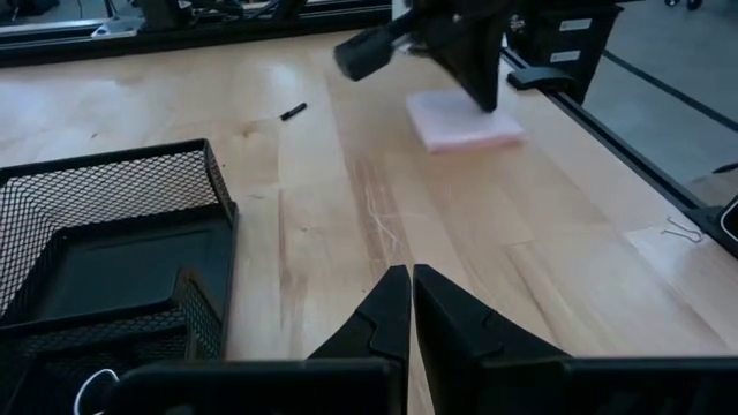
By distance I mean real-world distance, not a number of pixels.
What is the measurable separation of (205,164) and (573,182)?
220mm

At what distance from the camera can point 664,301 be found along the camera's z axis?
0.174 meters

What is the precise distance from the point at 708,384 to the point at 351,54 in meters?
0.249

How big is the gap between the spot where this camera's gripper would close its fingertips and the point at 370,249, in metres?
0.096

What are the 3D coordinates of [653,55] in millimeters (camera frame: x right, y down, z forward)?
(1833, -1018, 2408)

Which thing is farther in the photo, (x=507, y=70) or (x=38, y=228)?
(x=507, y=70)

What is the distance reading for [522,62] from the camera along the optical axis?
374mm

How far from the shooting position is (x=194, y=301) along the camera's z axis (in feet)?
0.480

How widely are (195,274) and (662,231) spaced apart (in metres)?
0.240

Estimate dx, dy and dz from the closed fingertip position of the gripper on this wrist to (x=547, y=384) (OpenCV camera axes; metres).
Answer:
(0.008, -0.001, -0.072)

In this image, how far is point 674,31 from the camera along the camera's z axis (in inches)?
105.89

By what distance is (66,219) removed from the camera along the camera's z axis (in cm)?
21.5

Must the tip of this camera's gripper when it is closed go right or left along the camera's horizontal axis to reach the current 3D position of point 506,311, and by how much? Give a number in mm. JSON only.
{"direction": "right", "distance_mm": 53}

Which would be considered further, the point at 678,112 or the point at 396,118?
the point at 678,112

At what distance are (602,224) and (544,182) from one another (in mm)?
43

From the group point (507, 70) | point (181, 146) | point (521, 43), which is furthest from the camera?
point (521, 43)

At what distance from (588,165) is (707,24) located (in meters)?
3.685

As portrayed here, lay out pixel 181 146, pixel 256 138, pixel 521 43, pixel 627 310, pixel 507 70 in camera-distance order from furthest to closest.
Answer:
pixel 521 43
pixel 507 70
pixel 256 138
pixel 181 146
pixel 627 310

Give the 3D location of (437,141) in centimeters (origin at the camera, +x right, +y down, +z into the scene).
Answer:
(4.9, -5.2, 27.8)

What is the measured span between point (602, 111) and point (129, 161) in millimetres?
2255

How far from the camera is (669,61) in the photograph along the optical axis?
7.667 ft

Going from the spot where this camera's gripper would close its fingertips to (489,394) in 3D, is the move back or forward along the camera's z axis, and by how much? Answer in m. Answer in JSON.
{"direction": "back", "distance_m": 0.057}

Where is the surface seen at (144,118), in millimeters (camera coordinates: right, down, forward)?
(-199, -82, 325)

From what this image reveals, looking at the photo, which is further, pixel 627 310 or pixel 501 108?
pixel 501 108

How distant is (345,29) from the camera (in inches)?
18.26

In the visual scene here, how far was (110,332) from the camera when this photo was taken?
135 millimetres

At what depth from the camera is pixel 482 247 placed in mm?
203
